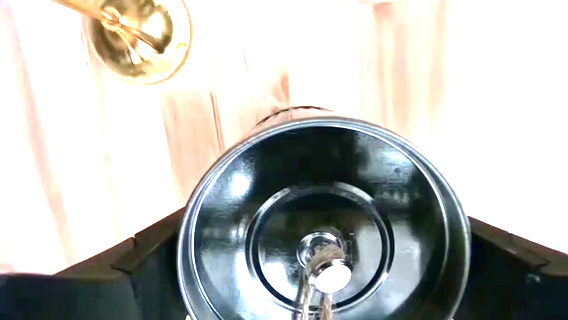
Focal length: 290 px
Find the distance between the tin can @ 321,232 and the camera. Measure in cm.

8.1

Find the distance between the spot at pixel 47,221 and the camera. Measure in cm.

22.0

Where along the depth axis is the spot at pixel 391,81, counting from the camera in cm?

18.7

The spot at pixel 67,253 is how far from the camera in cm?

22.5

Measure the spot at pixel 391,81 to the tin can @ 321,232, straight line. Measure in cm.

14.0

